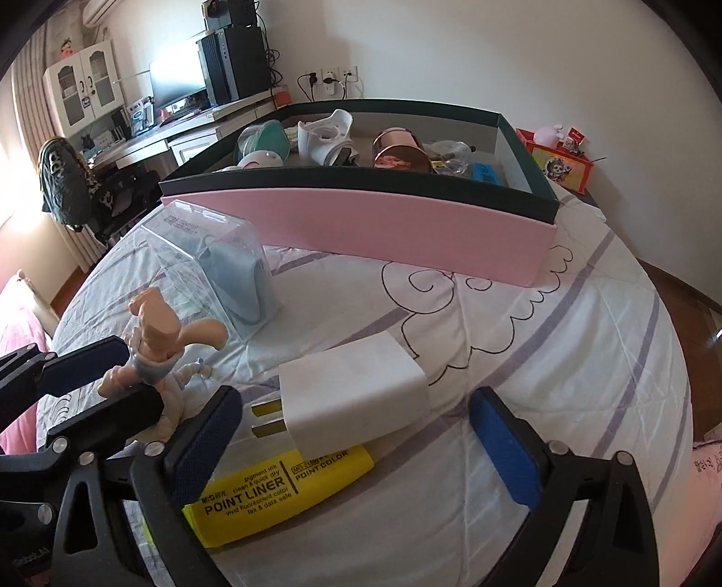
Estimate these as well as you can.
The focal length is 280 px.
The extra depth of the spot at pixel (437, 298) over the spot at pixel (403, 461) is 5.4 cm.
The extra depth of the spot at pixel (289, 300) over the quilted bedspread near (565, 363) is 4.2 cm.
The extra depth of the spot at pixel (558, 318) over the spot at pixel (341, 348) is 2.2 cm.
